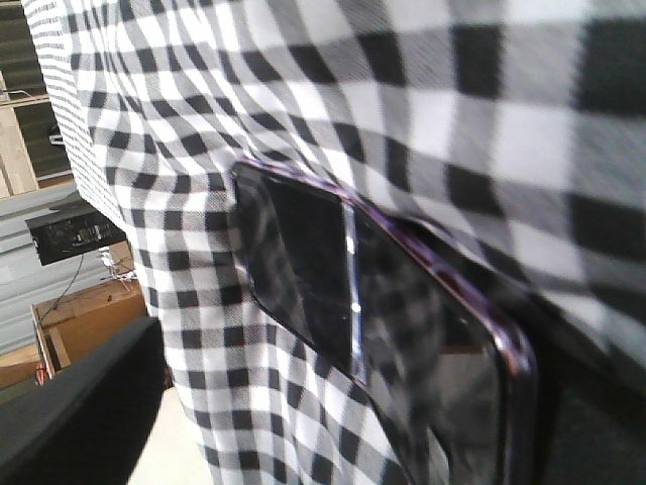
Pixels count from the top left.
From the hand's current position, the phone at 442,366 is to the right.
